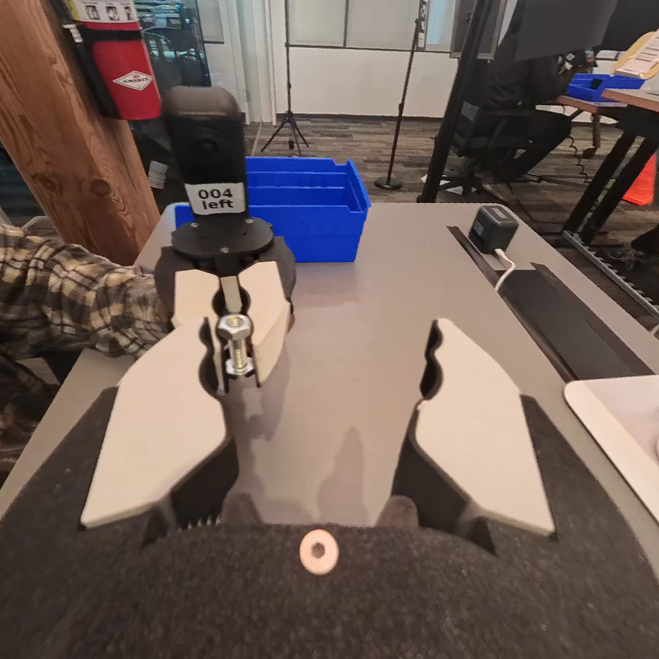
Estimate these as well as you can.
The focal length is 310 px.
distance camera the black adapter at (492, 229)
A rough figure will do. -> Around 555 millimeters.
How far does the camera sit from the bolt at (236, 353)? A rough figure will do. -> Around 156 millimeters.
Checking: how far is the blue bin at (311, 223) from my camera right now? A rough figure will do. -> Around 472 millimeters.
